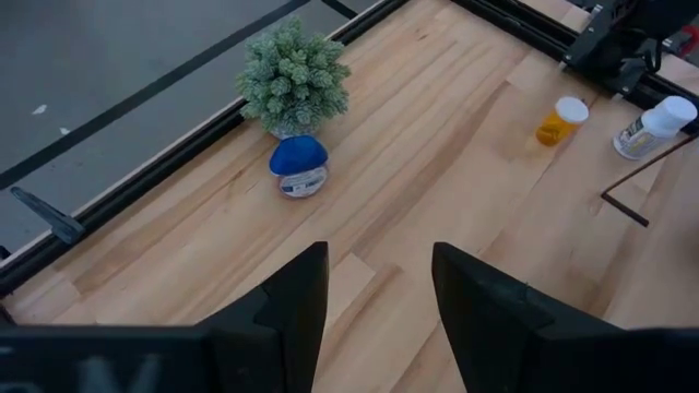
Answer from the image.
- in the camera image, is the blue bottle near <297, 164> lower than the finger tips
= no
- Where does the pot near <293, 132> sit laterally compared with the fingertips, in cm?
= left: 9
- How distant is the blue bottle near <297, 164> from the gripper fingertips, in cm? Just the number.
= 31
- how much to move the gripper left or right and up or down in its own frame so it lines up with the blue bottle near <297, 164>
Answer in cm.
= left: 7, then down: 5
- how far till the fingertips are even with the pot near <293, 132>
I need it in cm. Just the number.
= 36
